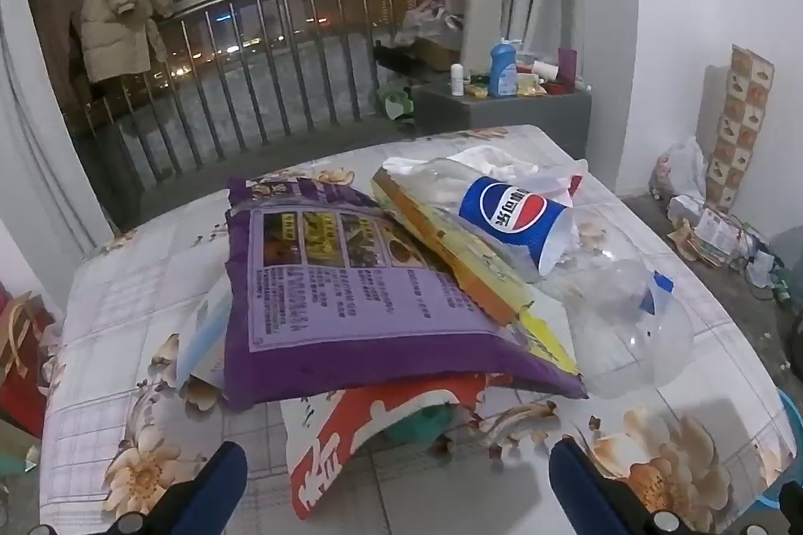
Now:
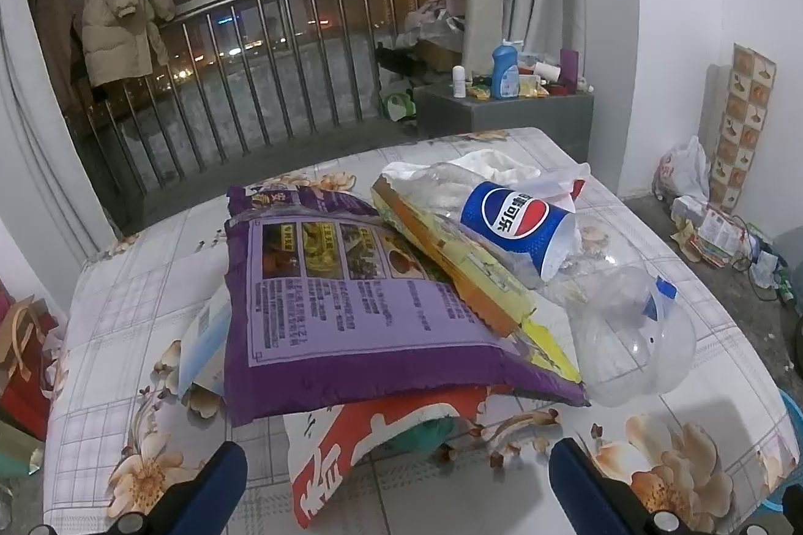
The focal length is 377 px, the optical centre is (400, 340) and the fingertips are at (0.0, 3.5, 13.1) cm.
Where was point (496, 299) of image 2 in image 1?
[495, 288]
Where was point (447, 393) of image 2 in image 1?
[446, 380]
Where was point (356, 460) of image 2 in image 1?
[355, 447]
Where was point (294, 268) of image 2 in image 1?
[295, 256]
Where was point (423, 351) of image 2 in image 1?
[423, 338]
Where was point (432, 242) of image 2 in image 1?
[431, 233]
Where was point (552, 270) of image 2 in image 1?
[549, 264]
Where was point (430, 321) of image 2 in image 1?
[430, 309]
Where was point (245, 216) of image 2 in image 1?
[246, 206]
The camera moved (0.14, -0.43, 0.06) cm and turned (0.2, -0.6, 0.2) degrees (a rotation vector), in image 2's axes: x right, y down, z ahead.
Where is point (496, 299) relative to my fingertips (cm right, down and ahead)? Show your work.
Same point in image 1: (495, 288)
Lens distortion: small
Without the rotation = (495, 288) rotated by (-0.2, 0.6, -0.2) degrees = (499, 289)
Shift in y = 289 − 299 = -10 px
Pixels from centre = 289 − 340 = -51 px
Depth = (focal length × move down − pixels from centre × move ahead) / shift = (377 × (-0.43) − (-51) × 0.06) / (-10) = (-162.11 − (-3.06)) / (-10) = -159.05 / (-10) = 15.9 cm
Right of the camera ≈ 4.2 cm
Down from the camera ≈ -1.8 cm
From the fingertips = (right, down, depth) − fingertips = (4.2, -1.8, 15.9) − (0.0, 3.5, 13.1) = (4.2, -5.3, 2.8) cm
Between the fingers? no
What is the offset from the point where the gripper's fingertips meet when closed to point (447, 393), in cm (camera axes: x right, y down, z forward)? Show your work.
Same point in image 1: (446, 380)
Lens distortion: too large to triangulate
Estimated depth ≈ 13.9 cm
Right of the camera = (x − centre x) × depth / focal length = (447 − 400) × 13.9 / 377 = 1.7 cm
Down from the camera = (y − centre y) × depth / focal length = (393 − 340) × 13.9 / 377 = 2.0 cm
From the fingertips = (right, down, depth) − fingertips = (1.7, 2.0, 13.9) − (0.0, 3.5, 13.1) = (1.7, -1.5, 0.8) cm
Between the fingers? maybe
